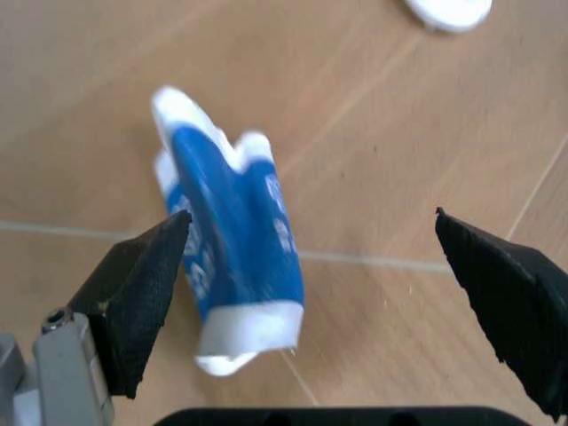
The crushed blue-and-white cup at (232, 256) is at a depth of 6 in.
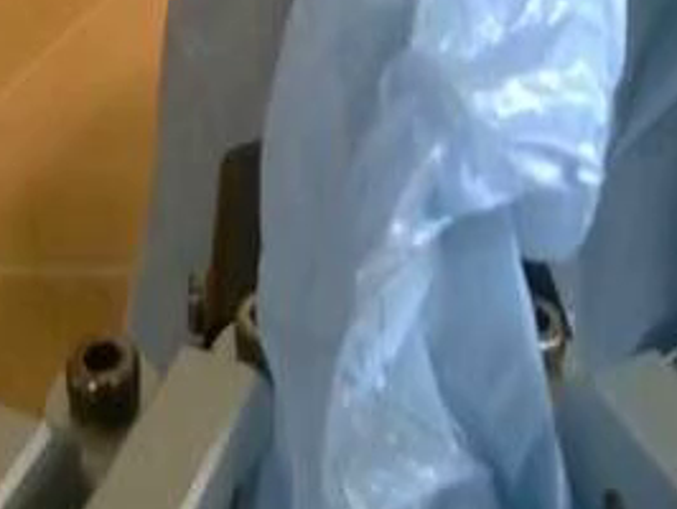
The point at (232, 248) is at a depth of 4 in.
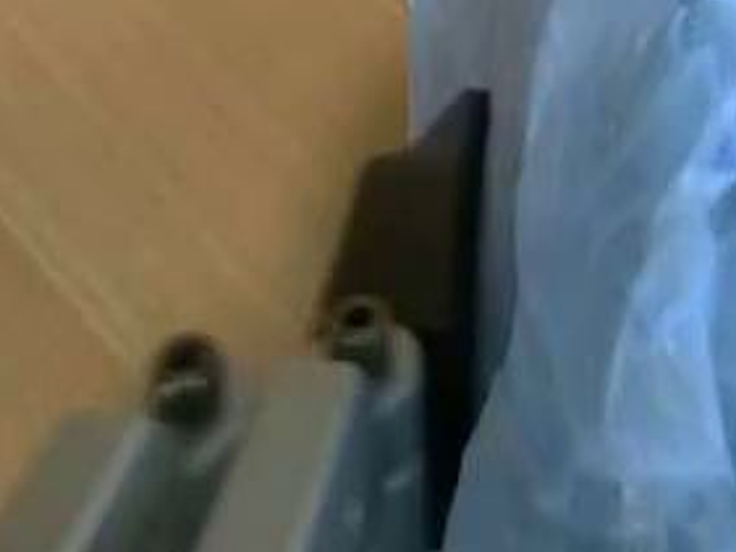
The point at (53, 160) is at a depth of 14 in.
